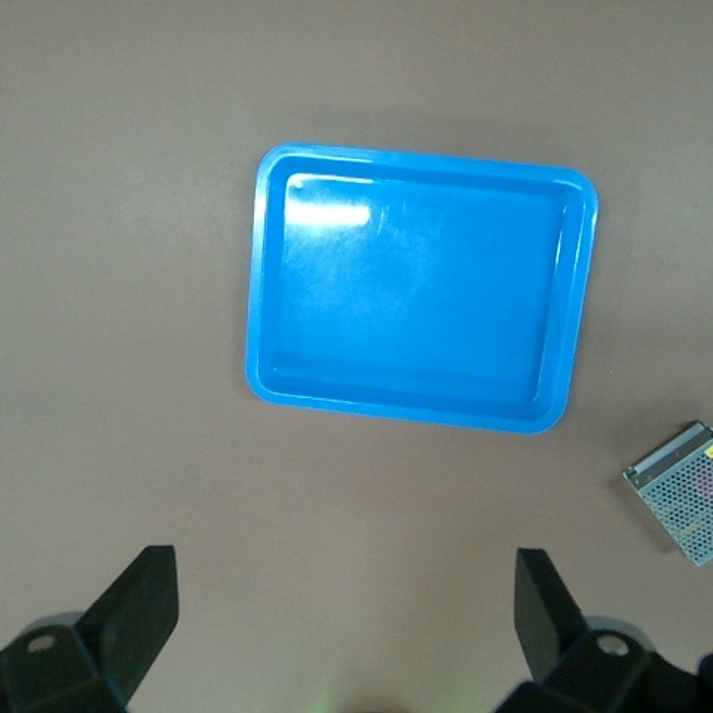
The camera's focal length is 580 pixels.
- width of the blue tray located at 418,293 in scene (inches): 13.0
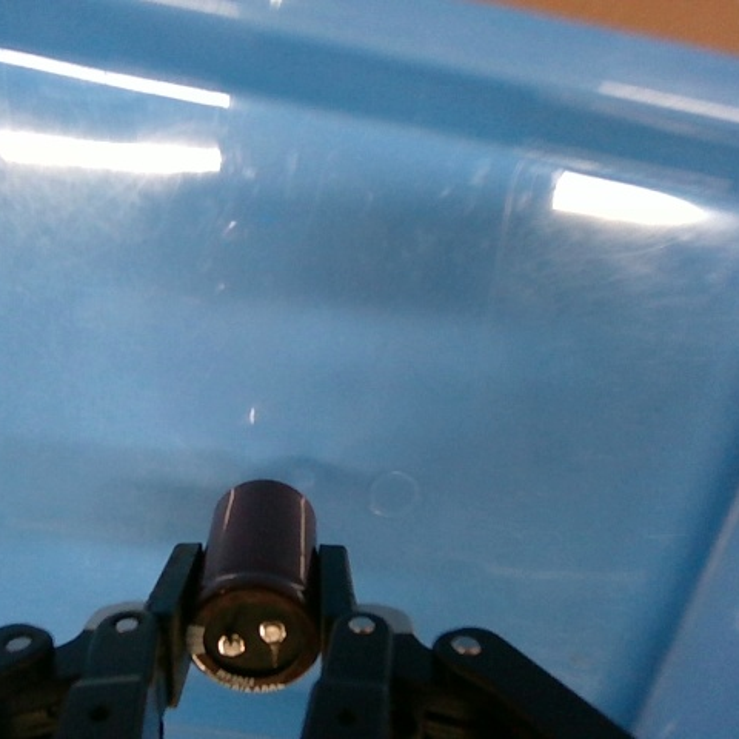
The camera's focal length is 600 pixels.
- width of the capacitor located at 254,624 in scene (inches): 1.0
